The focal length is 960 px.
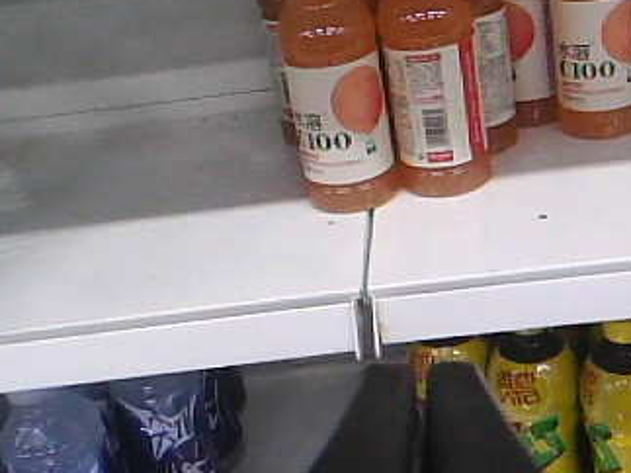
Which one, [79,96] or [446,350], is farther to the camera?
[79,96]

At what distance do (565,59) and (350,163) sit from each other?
0.586ft

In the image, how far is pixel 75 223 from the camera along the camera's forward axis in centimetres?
72.0

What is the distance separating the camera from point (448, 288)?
21.87 inches

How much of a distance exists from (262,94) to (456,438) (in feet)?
2.595

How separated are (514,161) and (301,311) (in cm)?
21.3

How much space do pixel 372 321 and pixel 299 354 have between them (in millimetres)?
47

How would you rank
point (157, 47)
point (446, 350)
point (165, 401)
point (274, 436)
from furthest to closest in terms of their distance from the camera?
point (274, 436) → point (157, 47) → point (165, 401) → point (446, 350)

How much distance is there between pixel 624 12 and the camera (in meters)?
0.651

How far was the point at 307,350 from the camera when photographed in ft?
1.875

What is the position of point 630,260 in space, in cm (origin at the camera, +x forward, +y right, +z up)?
(53.8, 17.8, -1.4)

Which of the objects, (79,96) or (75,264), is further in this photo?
(79,96)

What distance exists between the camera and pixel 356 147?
2.084 ft

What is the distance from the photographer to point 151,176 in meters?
0.773

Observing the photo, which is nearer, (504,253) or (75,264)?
(504,253)

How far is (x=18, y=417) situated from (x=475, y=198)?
358 mm

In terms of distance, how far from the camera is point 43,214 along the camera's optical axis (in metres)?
0.746

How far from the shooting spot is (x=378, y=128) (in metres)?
0.638

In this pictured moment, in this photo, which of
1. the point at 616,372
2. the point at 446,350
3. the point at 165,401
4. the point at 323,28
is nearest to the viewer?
the point at 323,28

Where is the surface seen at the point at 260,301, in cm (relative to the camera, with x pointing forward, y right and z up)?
(57.7, -3.2, -3.8)

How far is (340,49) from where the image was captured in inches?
23.89

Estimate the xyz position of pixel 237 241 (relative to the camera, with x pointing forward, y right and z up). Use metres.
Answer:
(0.650, -0.051, -0.003)

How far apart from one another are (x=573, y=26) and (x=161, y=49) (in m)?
0.375
